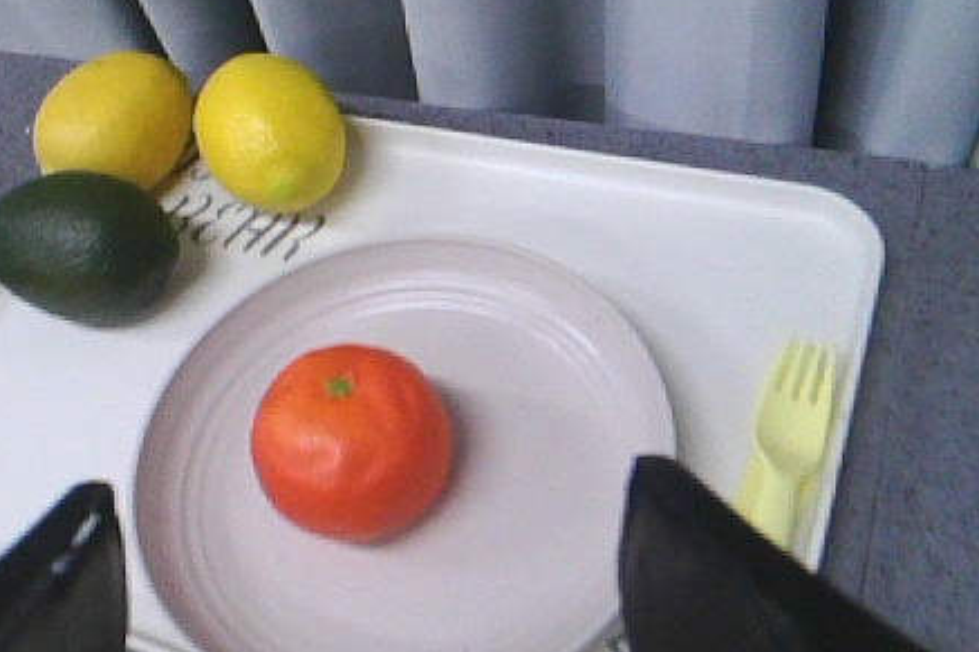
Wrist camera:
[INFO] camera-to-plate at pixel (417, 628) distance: 37.7cm
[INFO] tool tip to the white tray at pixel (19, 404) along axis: 33.3cm
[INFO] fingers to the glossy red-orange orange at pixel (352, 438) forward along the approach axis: 22.0cm
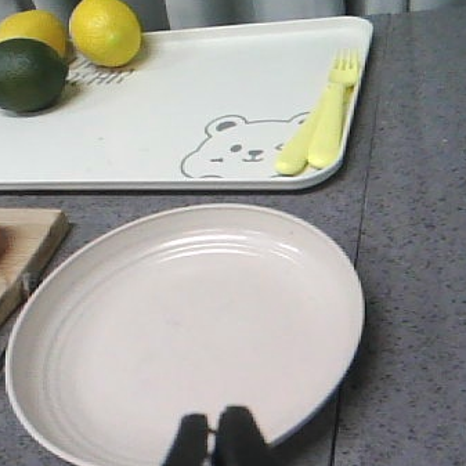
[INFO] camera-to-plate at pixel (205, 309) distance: 40.3cm
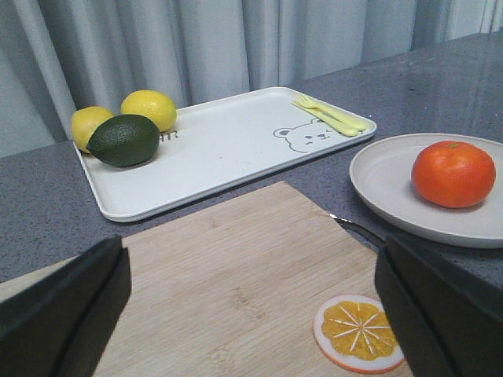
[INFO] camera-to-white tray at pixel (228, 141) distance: 54.8cm
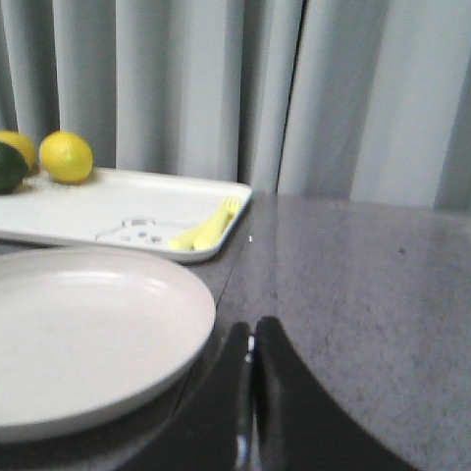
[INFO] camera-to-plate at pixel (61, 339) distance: 31.1cm
